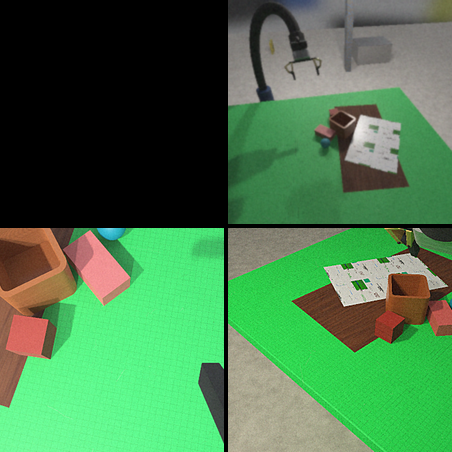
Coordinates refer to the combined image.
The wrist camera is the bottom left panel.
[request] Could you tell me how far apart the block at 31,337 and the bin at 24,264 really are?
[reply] 12.8 centimetres
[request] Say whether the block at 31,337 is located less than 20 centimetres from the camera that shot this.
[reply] nope
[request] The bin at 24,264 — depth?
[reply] 39.1 centimetres
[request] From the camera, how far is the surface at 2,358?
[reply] 36.8 centimetres
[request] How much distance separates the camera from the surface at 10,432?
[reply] 34.8 centimetres
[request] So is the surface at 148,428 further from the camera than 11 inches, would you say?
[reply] yep
